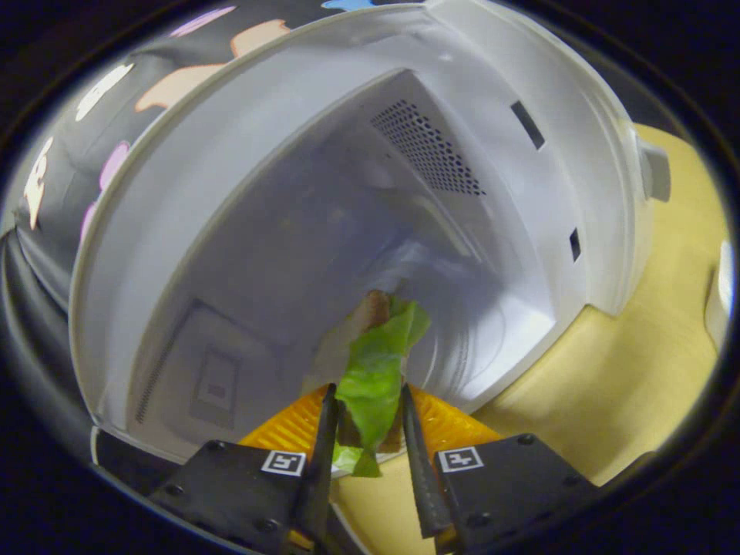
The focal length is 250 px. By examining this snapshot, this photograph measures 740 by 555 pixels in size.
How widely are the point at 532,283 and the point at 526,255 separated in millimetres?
31

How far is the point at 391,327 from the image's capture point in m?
0.133

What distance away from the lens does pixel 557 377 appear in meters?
0.143

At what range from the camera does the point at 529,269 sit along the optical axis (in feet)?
0.434

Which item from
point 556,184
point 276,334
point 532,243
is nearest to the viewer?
point 556,184

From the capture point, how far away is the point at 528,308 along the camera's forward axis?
6.55 inches

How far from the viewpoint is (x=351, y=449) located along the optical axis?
9.5 centimetres

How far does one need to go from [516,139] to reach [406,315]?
0.120 m

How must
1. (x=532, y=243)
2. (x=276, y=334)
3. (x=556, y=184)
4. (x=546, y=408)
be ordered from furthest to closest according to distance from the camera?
(x=276, y=334) → (x=546, y=408) → (x=532, y=243) → (x=556, y=184)

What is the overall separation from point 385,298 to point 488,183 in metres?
0.098

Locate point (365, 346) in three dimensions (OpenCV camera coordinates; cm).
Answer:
(-0.2, 4.2, 12.7)

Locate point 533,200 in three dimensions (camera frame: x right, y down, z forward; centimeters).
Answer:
(7.7, -4.2, 9.3)

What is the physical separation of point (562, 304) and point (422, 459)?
0.149m

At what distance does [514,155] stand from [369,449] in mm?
165

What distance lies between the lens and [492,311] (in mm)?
191

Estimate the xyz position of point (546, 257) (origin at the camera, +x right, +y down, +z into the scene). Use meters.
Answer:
(0.100, -0.014, 0.114)

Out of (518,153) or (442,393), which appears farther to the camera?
(442,393)

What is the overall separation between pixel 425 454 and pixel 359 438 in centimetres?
4.4

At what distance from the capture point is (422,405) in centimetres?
10.6

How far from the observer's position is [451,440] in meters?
0.074

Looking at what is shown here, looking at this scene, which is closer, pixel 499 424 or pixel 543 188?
pixel 543 188

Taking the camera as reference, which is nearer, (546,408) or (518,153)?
(518,153)

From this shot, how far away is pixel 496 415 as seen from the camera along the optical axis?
158 millimetres
